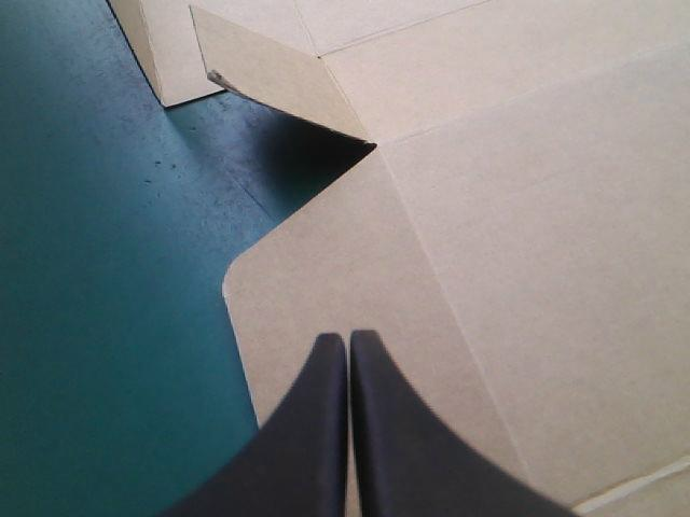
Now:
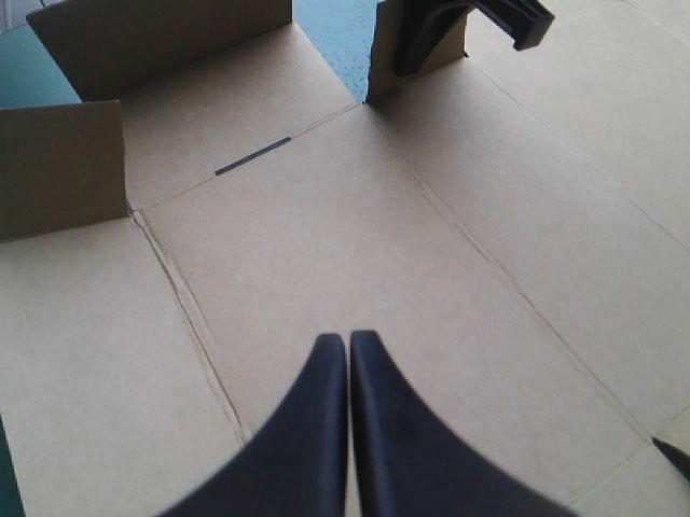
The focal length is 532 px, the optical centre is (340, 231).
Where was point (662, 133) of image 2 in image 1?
out of view
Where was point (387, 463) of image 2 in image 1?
on the gripper
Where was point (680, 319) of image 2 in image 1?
out of view
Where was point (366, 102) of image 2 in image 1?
out of view
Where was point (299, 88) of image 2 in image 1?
out of view
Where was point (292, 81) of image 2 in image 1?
out of view
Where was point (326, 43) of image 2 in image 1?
out of view
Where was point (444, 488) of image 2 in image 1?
on the gripper
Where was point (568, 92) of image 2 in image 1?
out of view
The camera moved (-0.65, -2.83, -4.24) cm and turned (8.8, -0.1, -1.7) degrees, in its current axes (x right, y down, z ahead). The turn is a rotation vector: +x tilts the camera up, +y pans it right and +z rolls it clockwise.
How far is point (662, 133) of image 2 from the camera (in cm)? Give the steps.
Match in image 1: out of view, so can't triangulate
Depth by eye ≈ 40.7 cm
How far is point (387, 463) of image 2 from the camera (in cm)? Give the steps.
Match in image 1: it moves with the camera, so can't triangulate
Depth by eye ≈ 6.9 cm
